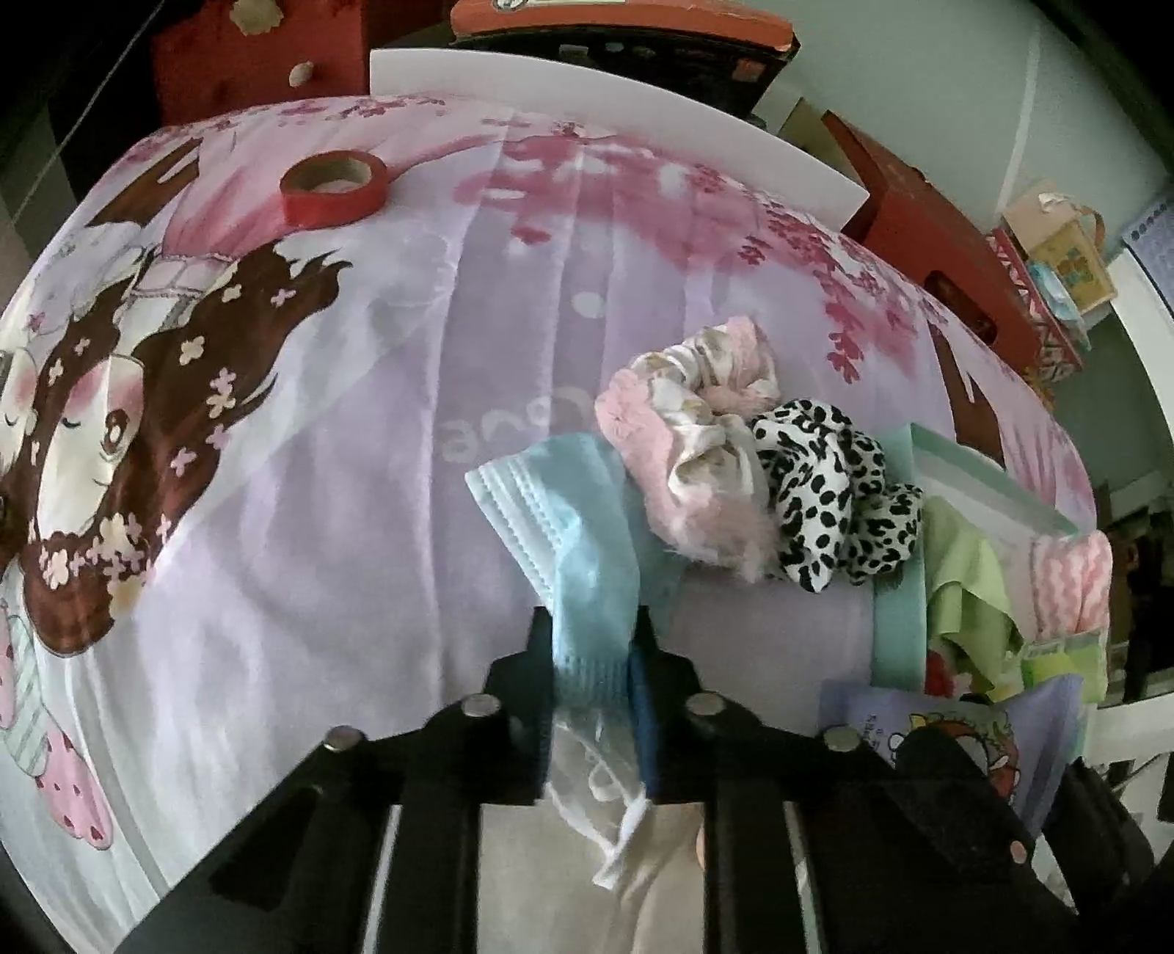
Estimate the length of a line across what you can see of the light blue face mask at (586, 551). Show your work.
Actual size ~ 5.6 cm
Endpoints: (542, 442), (627, 649)
Size in pixels = sqrt((627 - 542)**2 + (649 - 442)**2) = 224 px
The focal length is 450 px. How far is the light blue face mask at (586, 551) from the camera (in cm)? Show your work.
Depth = focal length * actual size / size in pixels = 450 * 5.6 / 224 = 11.2 cm
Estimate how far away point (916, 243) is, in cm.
28.9
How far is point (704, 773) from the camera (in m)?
0.066
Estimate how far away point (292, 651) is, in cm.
10.1
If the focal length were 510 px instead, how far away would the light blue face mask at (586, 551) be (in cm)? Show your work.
Depth = focal length * actual size / size in pixels = 510 * 5.6 / 224 = 12.8 cm
